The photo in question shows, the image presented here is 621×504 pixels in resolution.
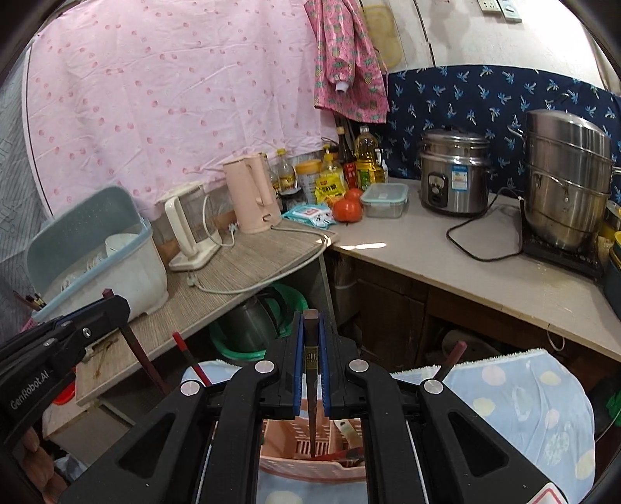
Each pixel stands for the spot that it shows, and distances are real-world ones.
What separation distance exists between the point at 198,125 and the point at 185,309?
58.0 centimetres

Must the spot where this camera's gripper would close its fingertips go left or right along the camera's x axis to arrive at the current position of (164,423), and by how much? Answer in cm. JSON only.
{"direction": "left", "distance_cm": 4.5}

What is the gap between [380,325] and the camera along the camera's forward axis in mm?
880

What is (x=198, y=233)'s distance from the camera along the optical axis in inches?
25.01

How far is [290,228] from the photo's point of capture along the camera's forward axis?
2.417ft

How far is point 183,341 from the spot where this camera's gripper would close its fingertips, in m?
0.158

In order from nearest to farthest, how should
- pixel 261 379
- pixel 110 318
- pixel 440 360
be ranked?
pixel 261 379
pixel 110 318
pixel 440 360

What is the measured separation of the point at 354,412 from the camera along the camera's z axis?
0.067 metres

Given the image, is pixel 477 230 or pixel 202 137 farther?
pixel 202 137

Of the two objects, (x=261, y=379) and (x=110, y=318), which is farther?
(x=110, y=318)

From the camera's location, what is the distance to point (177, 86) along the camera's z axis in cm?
52.1

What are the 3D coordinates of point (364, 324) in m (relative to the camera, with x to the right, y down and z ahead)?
(0.214, 0.264, 0.958)

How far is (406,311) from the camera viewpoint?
2.427 ft

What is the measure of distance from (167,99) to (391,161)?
100.7 centimetres

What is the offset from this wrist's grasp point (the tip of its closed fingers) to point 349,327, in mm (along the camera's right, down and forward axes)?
(161, 256, 891)

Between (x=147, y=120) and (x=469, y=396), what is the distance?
0.971 m

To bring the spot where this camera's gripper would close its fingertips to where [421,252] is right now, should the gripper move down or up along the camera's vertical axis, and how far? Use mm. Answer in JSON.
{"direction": "up", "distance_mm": 56}

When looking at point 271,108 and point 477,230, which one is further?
point 271,108

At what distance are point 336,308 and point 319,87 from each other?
2.880ft

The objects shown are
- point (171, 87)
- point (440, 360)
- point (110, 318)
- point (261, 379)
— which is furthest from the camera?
point (440, 360)

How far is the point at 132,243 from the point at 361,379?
0.509m

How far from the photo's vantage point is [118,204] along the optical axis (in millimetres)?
471

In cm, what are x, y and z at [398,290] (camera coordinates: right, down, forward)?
(26.8, 9.2, 72.0)

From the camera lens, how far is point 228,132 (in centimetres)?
71.2

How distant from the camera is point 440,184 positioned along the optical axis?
2.020ft

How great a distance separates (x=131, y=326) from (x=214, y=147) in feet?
1.996

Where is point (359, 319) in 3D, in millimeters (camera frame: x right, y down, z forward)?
(198, 249, 989)
